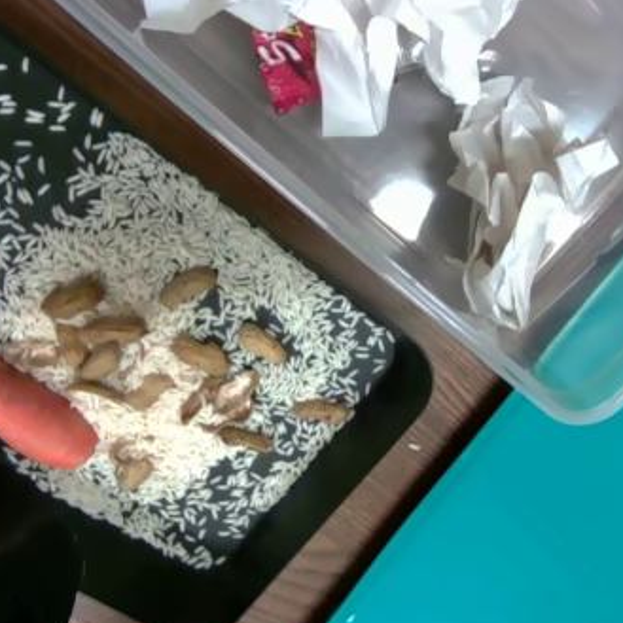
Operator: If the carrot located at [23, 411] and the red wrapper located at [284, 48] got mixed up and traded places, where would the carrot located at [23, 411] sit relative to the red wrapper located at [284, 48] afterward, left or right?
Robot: right
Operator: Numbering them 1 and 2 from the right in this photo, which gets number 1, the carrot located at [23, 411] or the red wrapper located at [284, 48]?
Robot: the red wrapper
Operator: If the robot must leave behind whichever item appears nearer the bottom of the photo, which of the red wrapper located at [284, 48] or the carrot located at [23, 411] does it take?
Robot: the red wrapper
